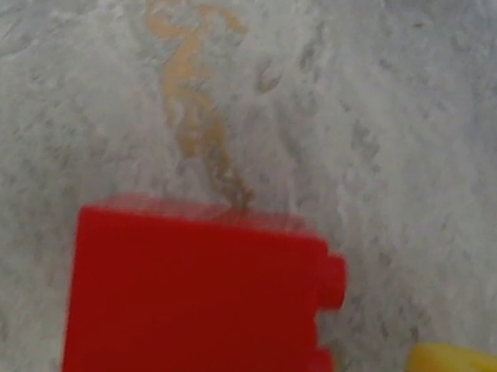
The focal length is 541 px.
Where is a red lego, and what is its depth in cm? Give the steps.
Position in the image: (201, 314)
Endpoints: (69, 295), (316, 331)
Size in the image = sqrt((316 - 69)^2 + (331 - 295)^2) = 250 px
Physical size: about 3.8 cm
Depth = focal length * physical size / size in the image = 541 * 3.8 / 250 = 8.2 cm
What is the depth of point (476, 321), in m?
0.108
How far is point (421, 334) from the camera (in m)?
0.109
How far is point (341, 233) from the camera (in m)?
0.110
